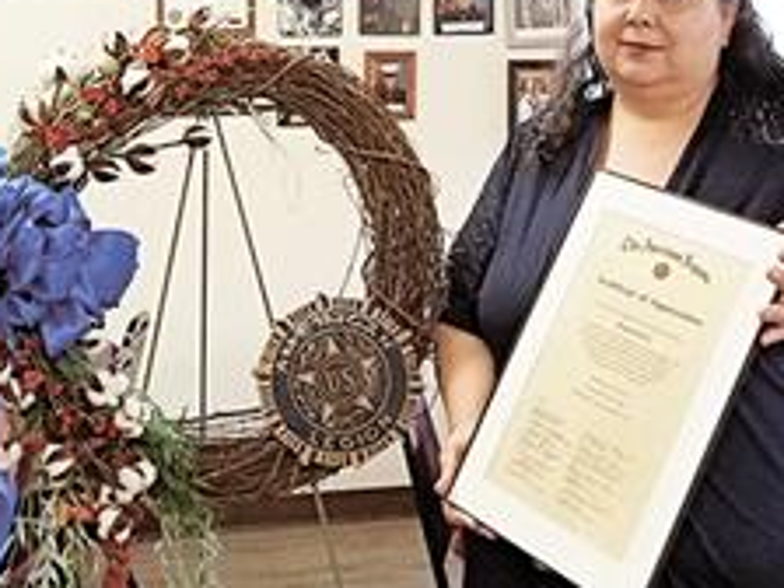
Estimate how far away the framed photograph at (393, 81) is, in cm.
490.2
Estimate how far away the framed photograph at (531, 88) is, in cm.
497.7
